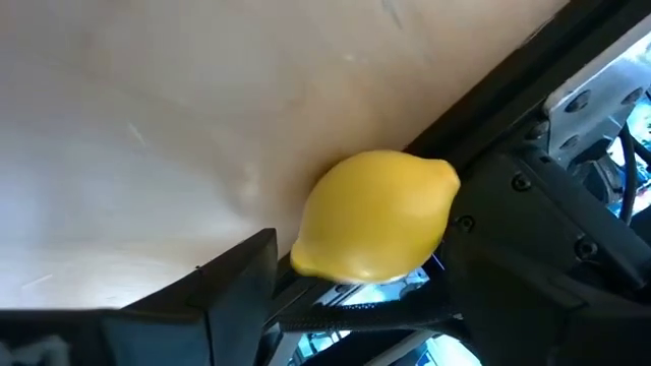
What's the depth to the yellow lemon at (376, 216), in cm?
roughly 11 cm

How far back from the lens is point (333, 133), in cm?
roughly 12 cm

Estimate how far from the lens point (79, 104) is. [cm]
roughly 7 cm

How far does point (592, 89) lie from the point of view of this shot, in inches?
roughly 5 in

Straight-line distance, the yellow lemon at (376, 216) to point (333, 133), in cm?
roughly 4 cm

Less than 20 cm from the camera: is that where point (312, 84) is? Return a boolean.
true

